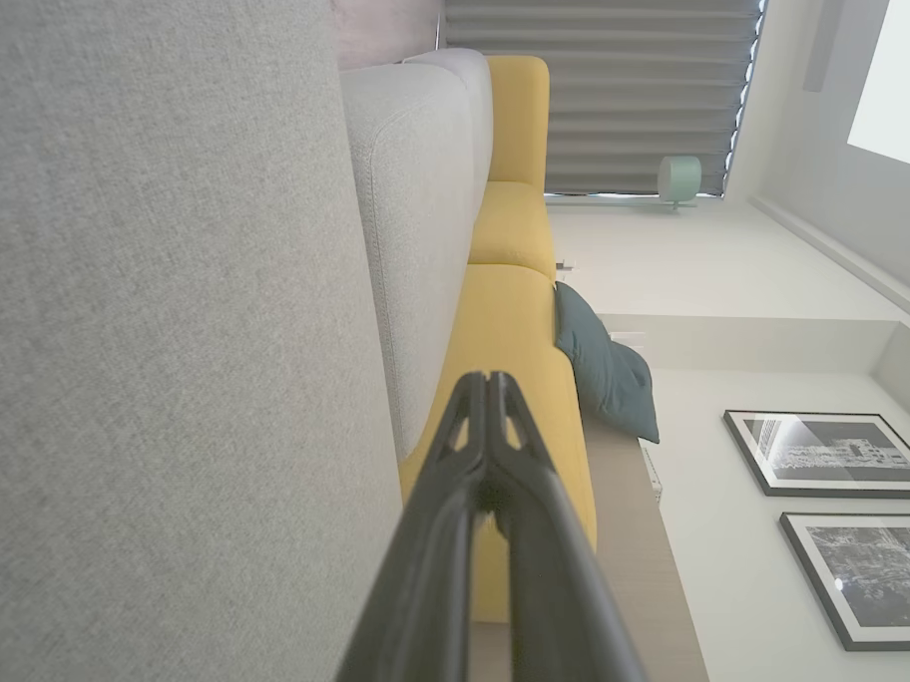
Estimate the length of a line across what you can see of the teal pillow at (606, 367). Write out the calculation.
True size ~ 47.3 cm
Endpoints: (577, 292), (634, 436)
Size in pixels = sqrt((634 - 577)**2 + (436 - 292)**2) = 155 px
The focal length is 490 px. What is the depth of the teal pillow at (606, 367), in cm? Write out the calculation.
Distance from the camera = focal length * true size / size in pixels = 490 * 47.3 / 155 = 149.5 cm
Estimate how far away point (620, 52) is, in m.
3.193
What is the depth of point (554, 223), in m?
3.155
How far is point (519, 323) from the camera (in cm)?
137.0
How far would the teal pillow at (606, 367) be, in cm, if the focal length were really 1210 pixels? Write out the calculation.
Distance from the camera = focal length * true size / size in pixels = 1210 * 47.3 / 155 = 369.2 cm
